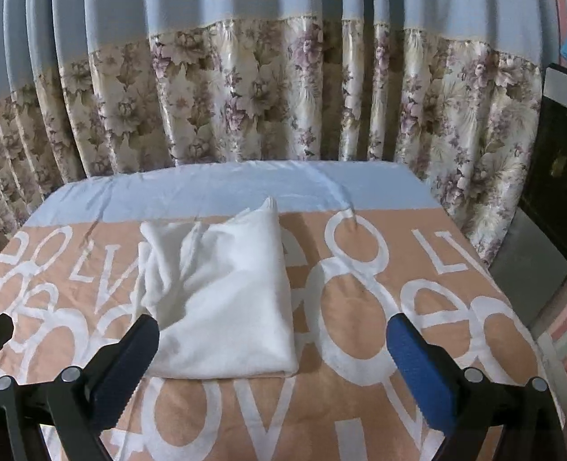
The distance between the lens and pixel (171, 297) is 29 cm.
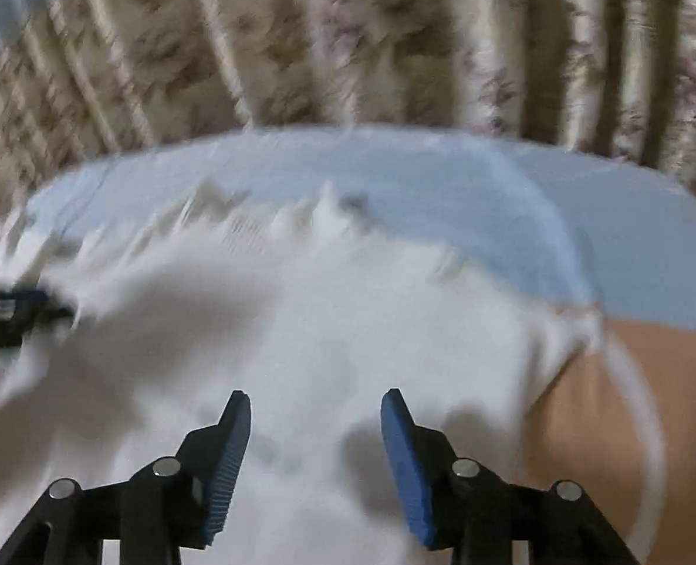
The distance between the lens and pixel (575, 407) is 15 cm.
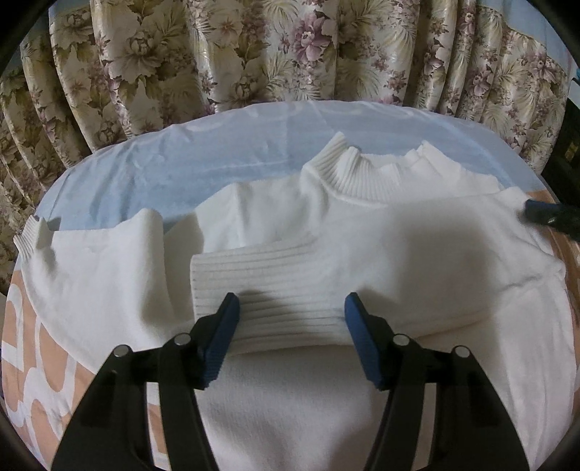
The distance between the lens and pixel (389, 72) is 39 cm.
